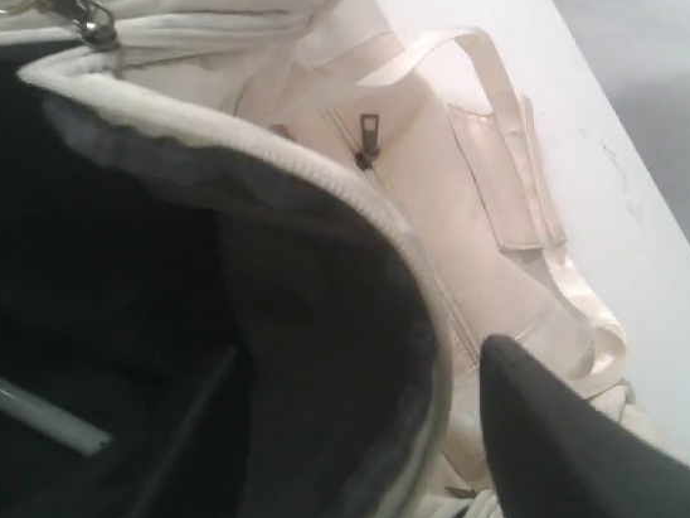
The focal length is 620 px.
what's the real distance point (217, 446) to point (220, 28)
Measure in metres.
about 0.172m

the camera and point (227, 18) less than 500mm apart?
yes

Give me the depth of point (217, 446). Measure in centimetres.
about 10.0cm

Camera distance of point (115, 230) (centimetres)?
about 28.9cm

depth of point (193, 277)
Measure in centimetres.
about 31.1cm

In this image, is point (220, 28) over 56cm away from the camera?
no

